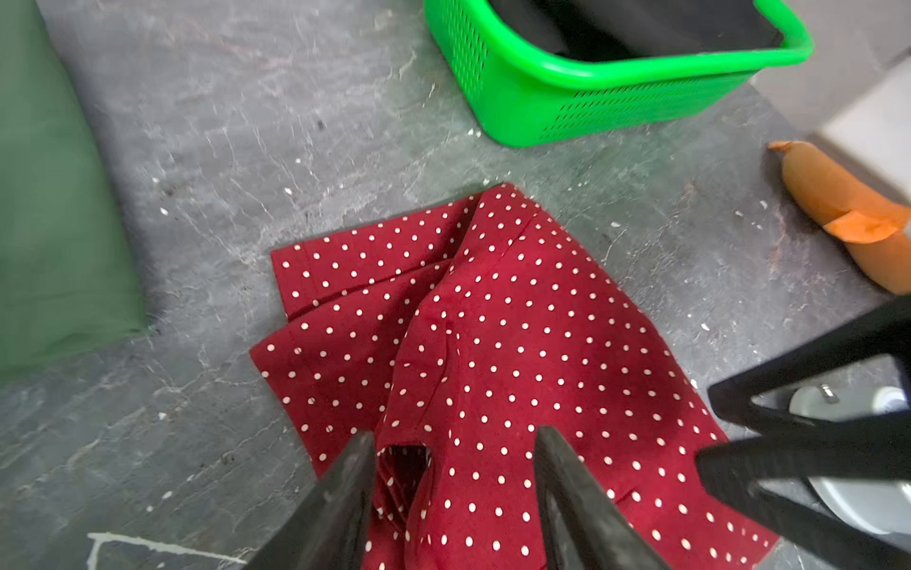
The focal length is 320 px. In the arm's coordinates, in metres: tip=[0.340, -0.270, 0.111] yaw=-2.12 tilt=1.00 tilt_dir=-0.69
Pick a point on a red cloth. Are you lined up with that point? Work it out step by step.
Red cloth: pixel (463, 333)
Going straight down, the gripper lands at: (430, 456)
Gap right in the image ≈ 0.018 m
Gap up in the image ≈ 0.057 m
Image right, in the arm's axes = (cos(yaw), sin(yaw)) = (cos(-2.12), sin(-2.12)) = (-0.522, -0.853)
Image up, in the arm's axes = (-sin(yaw), cos(yaw)) = (0.853, -0.522)
Move = gap right × image right + gap up × image up = 0.018 × (-0.522, -0.853) + 0.057 × (0.853, -0.522) = (0.039, -0.045) m
New position = tip + move = (0.340, -0.270) + (0.039, -0.045) = (0.379, -0.315) m
Distance to move = √(0.039² + (-0.045)²) = 0.060 m
Lined up (within 0.02 m)? 0.060 ≥ 0.02, so no
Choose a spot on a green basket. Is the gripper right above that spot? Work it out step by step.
Green basket: pixel (542, 98)
Going straight down, the gripper lands at: (430, 456)
Gap right in the image ≈ 0.070 m
Gap up in the image ≈ 0.214 m
Image right, in the arm's axes = (cos(yaw), sin(yaw)) = (cos(-2.12), sin(-2.12)) = (-0.522, -0.853)
Image up, in the arm's axes = (-sin(yaw), cos(yaw)) = (0.853, -0.522)
Move = gap right × image right + gap up × image up = 0.070 × (-0.522, -0.853) + 0.214 × (0.853, -0.522) = (0.146, -0.171) m
New position = tip + move = (0.340, -0.270) + (0.146, -0.171) = (0.486, -0.441) m
Distance to move = √(0.146² + (-0.171)²) = 0.225 m
Lined up (within 0.02 m)? 0.225 ≥ 0.02, so no
